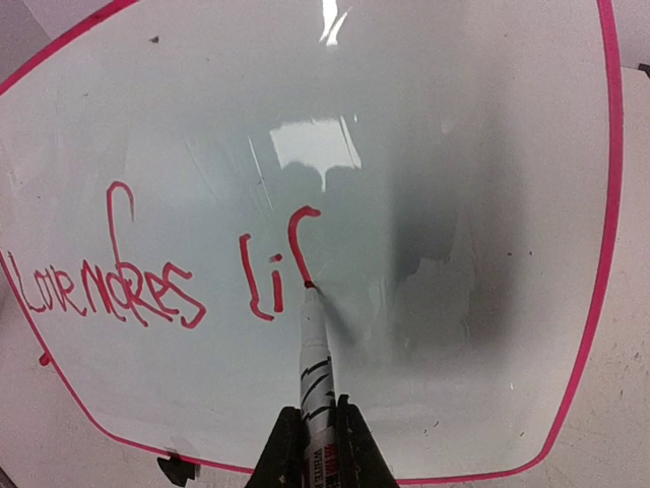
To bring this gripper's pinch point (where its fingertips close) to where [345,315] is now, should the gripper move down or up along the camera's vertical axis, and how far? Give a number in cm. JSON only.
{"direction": "up", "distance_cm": 2.3}

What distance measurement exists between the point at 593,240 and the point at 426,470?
0.520 feet

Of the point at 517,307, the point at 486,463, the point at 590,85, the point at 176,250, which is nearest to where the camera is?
the point at 590,85

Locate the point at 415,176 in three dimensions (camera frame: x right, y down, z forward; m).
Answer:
(0.032, -0.023, 0.111)

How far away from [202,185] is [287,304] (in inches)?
2.30

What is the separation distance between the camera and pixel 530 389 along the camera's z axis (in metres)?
0.136

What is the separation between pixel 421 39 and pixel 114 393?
0.271 metres

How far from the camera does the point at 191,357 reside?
168 mm

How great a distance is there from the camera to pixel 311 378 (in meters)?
0.095

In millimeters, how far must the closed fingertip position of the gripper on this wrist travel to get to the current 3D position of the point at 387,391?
67

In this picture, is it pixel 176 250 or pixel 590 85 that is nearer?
pixel 590 85

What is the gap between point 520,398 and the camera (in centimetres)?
13.9

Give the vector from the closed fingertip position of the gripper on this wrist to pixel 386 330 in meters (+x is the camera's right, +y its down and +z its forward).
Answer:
(0.026, -0.017, 0.044)

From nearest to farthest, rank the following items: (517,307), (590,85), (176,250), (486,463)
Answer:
(590,85) < (517,307) < (176,250) < (486,463)

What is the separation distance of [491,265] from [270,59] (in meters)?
0.105

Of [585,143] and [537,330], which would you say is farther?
[537,330]

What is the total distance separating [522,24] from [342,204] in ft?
0.286

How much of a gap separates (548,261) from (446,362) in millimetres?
61

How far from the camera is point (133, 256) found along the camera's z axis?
14.8 centimetres

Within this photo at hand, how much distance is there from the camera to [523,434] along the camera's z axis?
5.85 inches

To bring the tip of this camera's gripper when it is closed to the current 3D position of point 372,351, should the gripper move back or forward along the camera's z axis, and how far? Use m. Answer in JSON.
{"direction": "forward", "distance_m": 0.050}

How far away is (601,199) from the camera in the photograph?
9.7cm

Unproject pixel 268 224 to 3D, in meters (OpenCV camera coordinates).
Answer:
(-0.018, -0.008, 0.128)

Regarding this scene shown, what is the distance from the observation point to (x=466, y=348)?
134mm

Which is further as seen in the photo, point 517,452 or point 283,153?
point 517,452

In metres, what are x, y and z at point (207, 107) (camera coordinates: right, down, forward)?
(-0.039, -0.049, 0.114)

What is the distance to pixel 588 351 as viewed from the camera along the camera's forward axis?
121 mm
